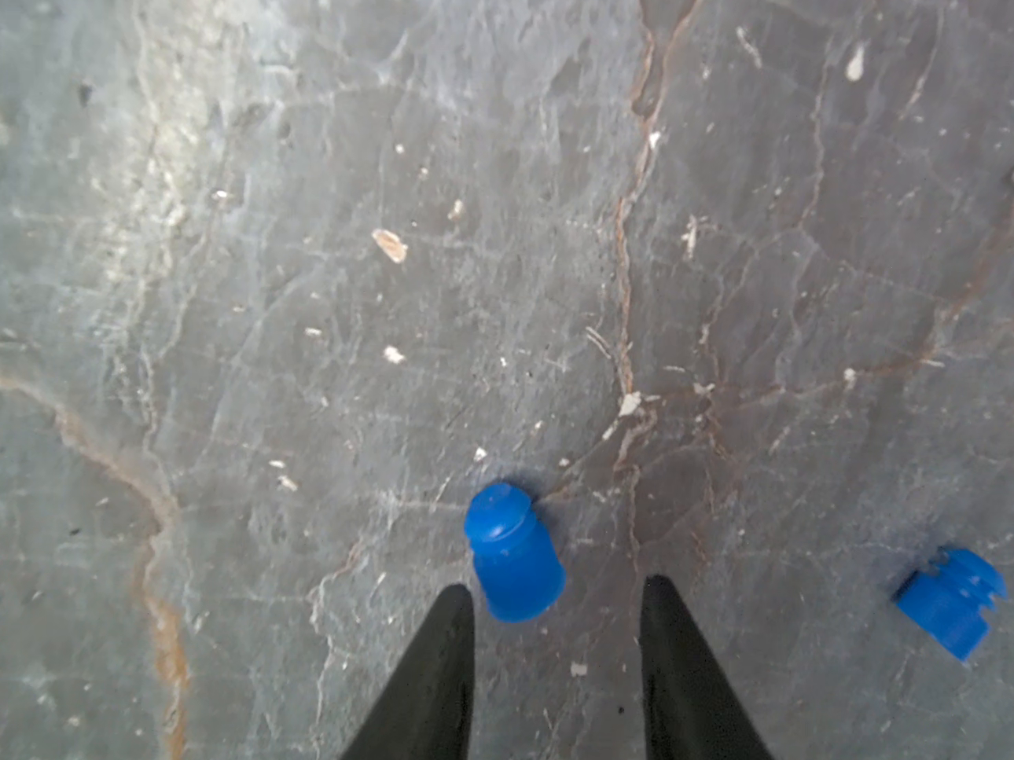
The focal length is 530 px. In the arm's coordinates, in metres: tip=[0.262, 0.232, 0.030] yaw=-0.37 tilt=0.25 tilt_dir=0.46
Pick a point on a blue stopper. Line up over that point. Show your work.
Blue stopper: pixel (522, 578)
Going straight down, the gripper lands at: (542, 576)
Gap right in the picture: about -0.005 m
Gap up in the picture: about 0.001 m
Picture right, in the arm's axes = (cos(yaw), sin(yaw)) = (cos(-0.37), sin(-0.37)) = (0.932, -0.362)
Picture up, in the arm's axes = (-sin(yaw), cos(yaw)) = (0.362, 0.932)
Move = gap right * picture right + gap up * picture up = -0.005 * (0.932, -0.362) + 0.001 * (0.362, 0.932) = (-0.004, 0.003) m
Target = tip + move = (0.262, 0.232) + (-0.004, 0.003) = (0.258, 0.235) m
Length of the move = sqrt((-0.004)^2 + 0.003^2) = 0.005 m
Lined up to begin with (within 0.02 m)? 0.005 < 0.02, so yes
